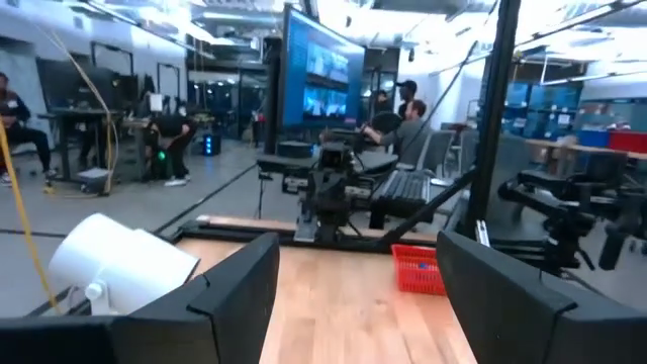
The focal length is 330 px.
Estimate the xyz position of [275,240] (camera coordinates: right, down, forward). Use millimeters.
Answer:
(-16, 17, 101)

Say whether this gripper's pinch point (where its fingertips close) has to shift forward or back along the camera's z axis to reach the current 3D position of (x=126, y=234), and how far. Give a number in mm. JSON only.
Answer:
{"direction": "forward", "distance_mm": 316}

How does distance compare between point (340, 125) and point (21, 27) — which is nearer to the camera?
point (340, 125)

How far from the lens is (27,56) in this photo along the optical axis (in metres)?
3.898

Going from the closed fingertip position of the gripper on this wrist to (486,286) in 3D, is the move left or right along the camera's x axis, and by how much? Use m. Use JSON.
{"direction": "right", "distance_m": 0.029}

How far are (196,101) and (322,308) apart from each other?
510.4 centimetres

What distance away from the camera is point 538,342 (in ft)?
0.208

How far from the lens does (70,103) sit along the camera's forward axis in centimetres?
355.2

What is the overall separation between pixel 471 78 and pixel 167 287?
496.0cm

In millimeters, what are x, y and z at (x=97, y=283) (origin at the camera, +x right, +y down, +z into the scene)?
(-272, 117, 385)

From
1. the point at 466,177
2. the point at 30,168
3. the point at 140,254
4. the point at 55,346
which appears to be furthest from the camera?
the point at 30,168

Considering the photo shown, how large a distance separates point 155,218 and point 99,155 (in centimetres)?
152.6

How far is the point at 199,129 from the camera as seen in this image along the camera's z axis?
506.0 cm

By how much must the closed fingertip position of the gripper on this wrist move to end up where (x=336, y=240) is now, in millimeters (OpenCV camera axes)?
(15, 117, 710)

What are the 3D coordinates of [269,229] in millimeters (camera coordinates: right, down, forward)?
(-150, 115, 867)

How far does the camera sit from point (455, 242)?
95 millimetres

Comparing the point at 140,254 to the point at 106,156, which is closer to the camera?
the point at 140,254

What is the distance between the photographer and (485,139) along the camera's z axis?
74.3 cm

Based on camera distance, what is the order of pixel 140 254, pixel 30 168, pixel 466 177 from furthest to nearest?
pixel 30 168, pixel 466 177, pixel 140 254

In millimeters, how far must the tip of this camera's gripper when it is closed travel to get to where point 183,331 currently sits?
67

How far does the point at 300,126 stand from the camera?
1.292 meters

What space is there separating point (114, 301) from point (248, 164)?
4591 millimetres

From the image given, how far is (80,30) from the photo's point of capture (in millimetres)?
4247

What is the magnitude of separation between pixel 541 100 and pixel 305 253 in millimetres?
5371

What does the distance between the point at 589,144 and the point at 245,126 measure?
15.097 ft

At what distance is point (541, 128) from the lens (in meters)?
4.800
